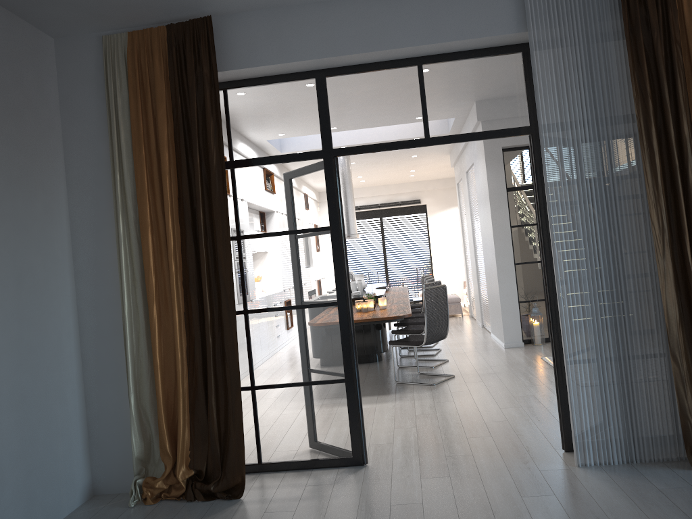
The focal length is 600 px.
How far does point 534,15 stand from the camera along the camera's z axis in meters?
3.73

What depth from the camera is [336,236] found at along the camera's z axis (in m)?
4.07

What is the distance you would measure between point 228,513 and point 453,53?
3210 millimetres

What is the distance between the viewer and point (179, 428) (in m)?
3.74

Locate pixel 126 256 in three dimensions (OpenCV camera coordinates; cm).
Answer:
(-143, 8, 390)

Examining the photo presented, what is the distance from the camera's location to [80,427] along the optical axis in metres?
3.91

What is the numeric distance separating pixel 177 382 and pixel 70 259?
1110 mm

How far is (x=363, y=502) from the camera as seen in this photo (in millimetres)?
3422

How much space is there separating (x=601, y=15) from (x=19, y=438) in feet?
13.8

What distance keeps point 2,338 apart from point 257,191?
1765mm

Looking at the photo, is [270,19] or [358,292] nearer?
[270,19]

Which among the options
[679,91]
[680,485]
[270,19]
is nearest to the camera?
[680,485]

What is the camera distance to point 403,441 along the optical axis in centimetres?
446

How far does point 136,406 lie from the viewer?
3.84 m

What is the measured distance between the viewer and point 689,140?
11.7ft

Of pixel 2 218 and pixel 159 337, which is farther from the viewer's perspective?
pixel 159 337

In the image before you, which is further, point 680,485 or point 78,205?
point 78,205

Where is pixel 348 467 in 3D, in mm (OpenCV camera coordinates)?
(16, 1502, 4013)

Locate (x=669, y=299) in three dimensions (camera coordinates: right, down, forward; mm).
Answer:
(1867, 323, 3458)

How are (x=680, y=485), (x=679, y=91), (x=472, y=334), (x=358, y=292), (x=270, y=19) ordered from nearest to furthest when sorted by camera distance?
(x=680, y=485)
(x=679, y=91)
(x=270, y=19)
(x=358, y=292)
(x=472, y=334)

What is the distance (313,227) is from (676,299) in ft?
7.46

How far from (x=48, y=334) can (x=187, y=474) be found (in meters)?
1.22

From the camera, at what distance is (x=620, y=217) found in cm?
364
